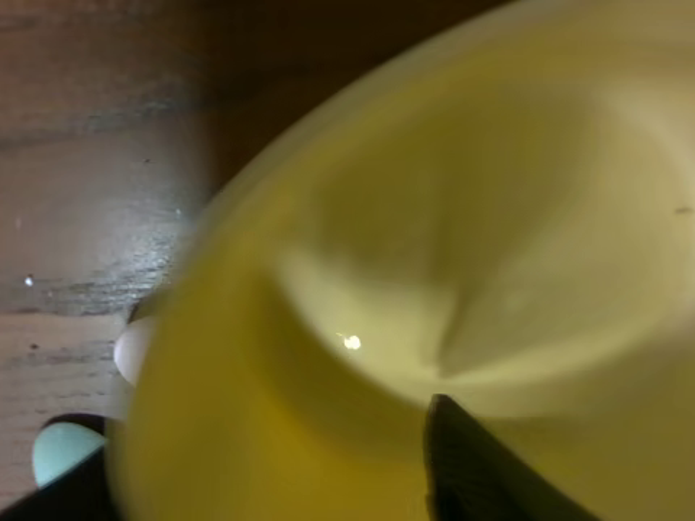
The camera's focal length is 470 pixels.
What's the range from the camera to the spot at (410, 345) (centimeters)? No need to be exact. 10 centimeters
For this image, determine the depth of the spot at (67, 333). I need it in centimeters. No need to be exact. 10 centimeters
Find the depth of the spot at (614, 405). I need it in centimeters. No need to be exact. 10 centimeters
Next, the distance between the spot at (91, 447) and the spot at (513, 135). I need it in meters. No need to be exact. 0.12 meters
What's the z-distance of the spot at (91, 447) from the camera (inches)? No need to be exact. 5 inches
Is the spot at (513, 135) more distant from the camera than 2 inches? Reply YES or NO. YES
